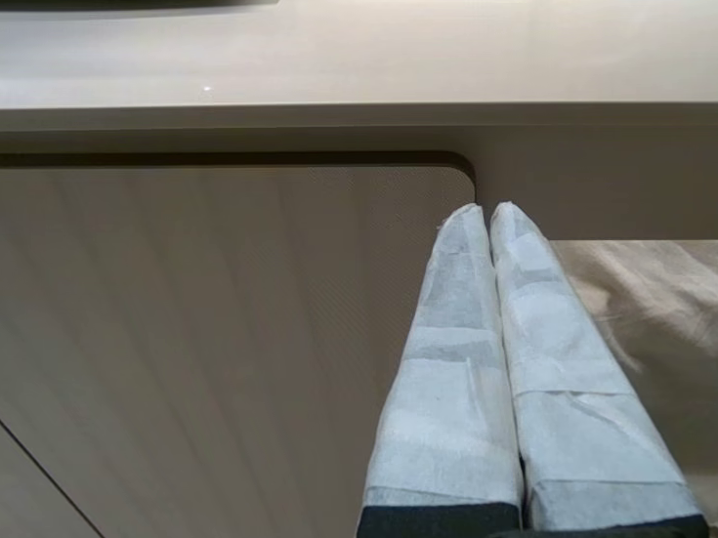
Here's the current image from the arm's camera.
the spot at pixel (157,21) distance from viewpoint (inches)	17.3
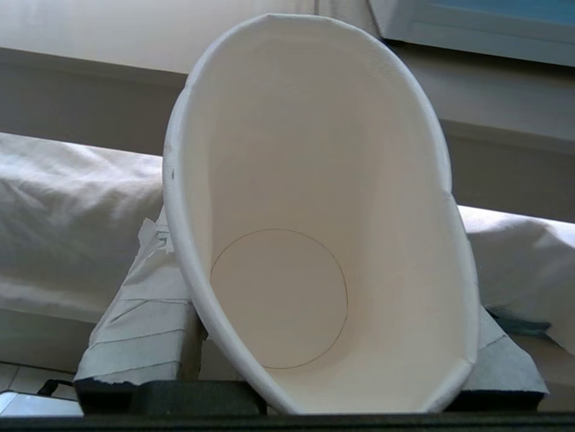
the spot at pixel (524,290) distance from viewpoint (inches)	27.1
